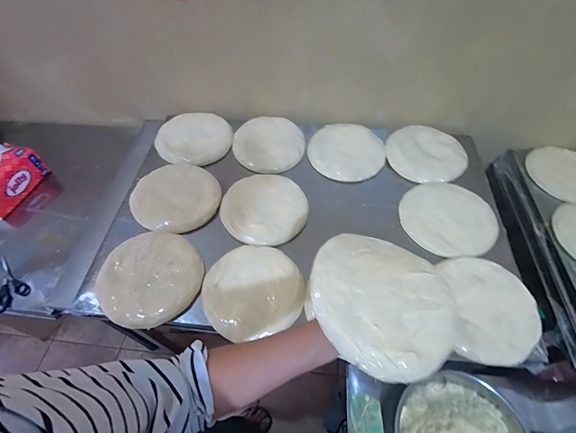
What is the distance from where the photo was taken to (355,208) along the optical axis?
76.5cm

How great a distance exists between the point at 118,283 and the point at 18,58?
757 mm

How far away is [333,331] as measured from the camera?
38.2 cm

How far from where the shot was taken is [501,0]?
64.8cm

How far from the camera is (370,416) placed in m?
0.307

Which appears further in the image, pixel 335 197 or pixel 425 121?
pixel 425 121

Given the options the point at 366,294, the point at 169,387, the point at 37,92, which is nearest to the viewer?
the point at 169,387

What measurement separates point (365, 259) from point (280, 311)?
232 millimetres

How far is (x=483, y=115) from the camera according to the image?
0.858 metres

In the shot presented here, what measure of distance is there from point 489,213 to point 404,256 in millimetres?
400

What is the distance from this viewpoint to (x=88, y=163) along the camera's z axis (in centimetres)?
101.1

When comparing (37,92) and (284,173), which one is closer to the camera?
(284,173)

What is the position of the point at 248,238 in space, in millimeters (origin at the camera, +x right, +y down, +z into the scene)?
(-89, 49, 706)

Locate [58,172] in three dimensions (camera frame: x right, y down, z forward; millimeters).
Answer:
(-747, -144, 1011)

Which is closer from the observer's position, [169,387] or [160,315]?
[169,387]

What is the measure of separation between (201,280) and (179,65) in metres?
0.671

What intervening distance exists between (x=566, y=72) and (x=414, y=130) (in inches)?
14.27

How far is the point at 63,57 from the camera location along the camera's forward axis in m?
0.892

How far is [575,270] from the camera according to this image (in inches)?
27.94

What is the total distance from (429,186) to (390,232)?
6.88 inches

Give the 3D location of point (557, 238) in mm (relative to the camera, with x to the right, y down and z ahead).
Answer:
(652, 54, 750)

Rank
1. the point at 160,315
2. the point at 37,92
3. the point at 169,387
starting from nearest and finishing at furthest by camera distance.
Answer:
the point at 169,387 → the point at 160,315 → the point at 37,92

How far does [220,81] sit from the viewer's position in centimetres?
96.5
